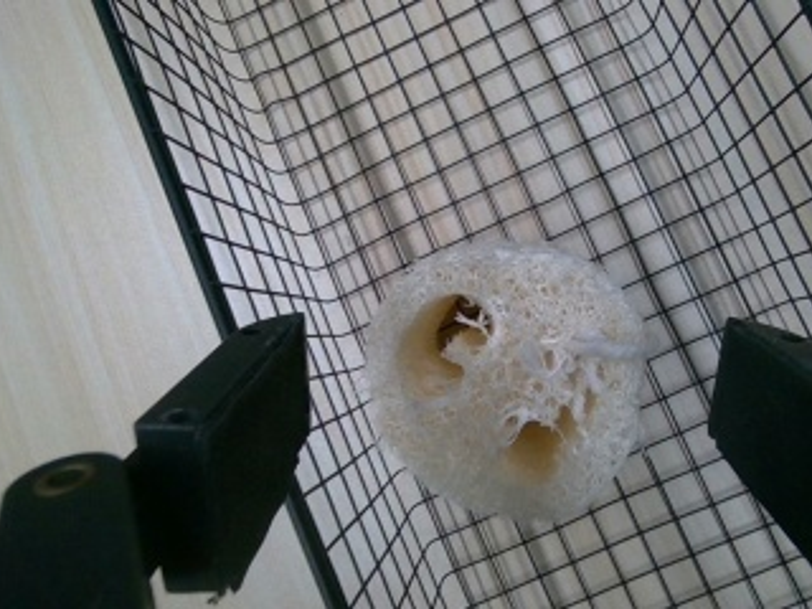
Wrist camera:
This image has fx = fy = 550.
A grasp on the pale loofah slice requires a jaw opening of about fifty-seven millimetres.
